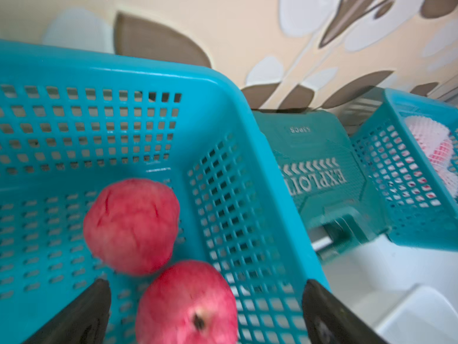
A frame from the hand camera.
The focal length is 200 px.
The bare apple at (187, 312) is where the teal basket at (437, 221) needs to go. Does it have to move closer to the camera or farther from the camera? Closer
The bare apple is the target. Which way does the teal basket at (437, 221) have to move in the image to reach it, right or left? Left
On screen, relative to the teal basket at (437, 221), is the bare apple up or down? Down
